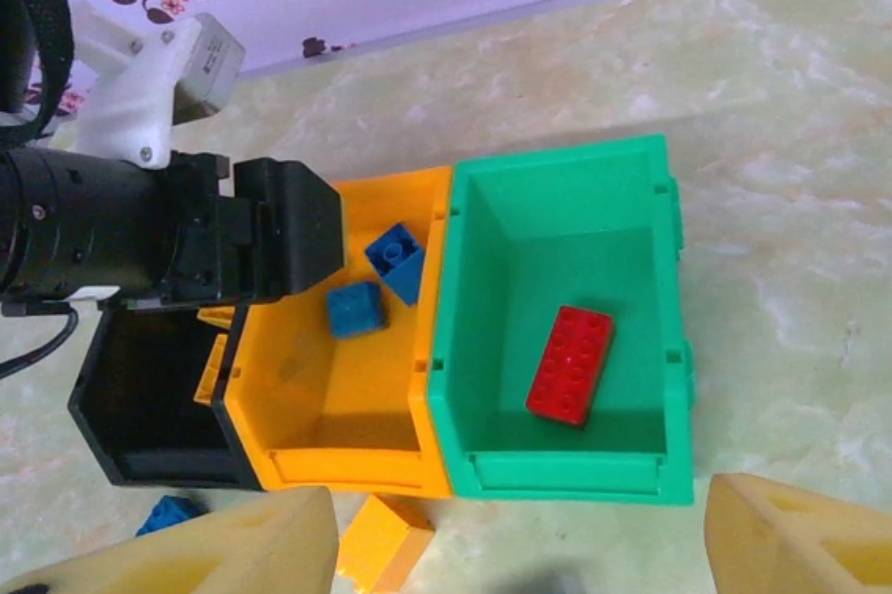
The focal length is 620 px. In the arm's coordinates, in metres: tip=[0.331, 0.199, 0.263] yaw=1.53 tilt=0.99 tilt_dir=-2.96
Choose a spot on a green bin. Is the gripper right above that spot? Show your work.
Green bin: at (565, 475)
Where the gripper would land: (684, 584)
Gap right in the image ≈ -0.046 m
Gap up in the image ≈ 0.048 m
Image right, in the arm's axes = (cos(yaw), sin(yaw)) = (cos(1.53), sin(1.53)) = (0.041, 0.999)
Image up, in the arm's axes = (-sin(yaw), cos(yaw)) = (-0.999, 0.041)
Move = gap right × image right + gap up × image up = -0.046 × (0.041, 0.999) + 0.048 × (-0.999, 0.041) = (-0.050, -0.044) m
Goal = tip + move = (0.331, 0.199) + (-0.050, -0.044) = (0.281, 0.155) m
Length of the move = √((-0.050)² + (-0.044)²) = 0.067 m
Lined up (within 0.02 m)? 0.067 ≥ 0.02, so no
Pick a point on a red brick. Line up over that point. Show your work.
Red brick: at (571, 363)
Where the gripper would land: (684, 584)
Gap right in the image ≈ -0.042 m
Gap up in the image ≈ 0.111 m
Image right, in the arm's axes = (cos(yaw), sin(yaw)) = (cos(1.53), sin(1.53)) = (0.041, 0.999)
Image up, in the arm's axes = (-sin(yaw), cos(yaw)) = (-0.999, 0.041)
Move = gap right × image right + gap up × image up = -0.042 × (0.041, 0.999) + 0.111 × (-0.999, 0.041) = (-0.113, -0.037) m
Goal = tip + move = (0.331, 0.199) + (-0.113, -0.037) = (0.218, 0.162) m
Length of the move = √((-0.113)² + (-0.037)²) = 0.119 m
Already lined up (within 0.02 m)? 0.119 ≥ 0.02, so no
